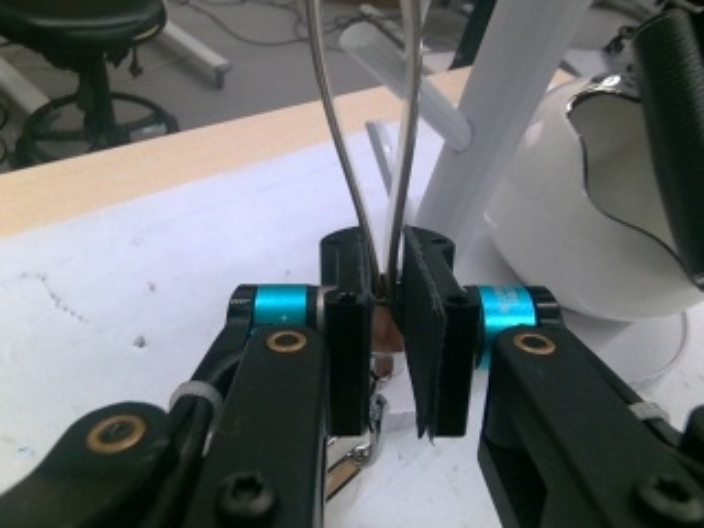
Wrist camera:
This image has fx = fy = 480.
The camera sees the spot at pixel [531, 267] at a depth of 24.7cm.
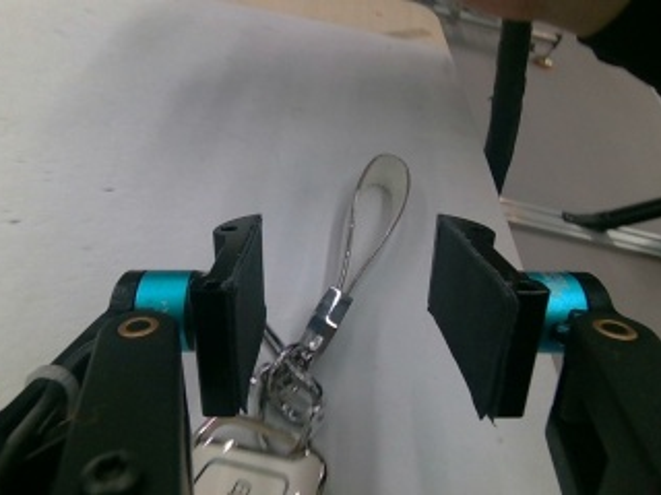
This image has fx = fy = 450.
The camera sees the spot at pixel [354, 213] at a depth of 18.7cm.
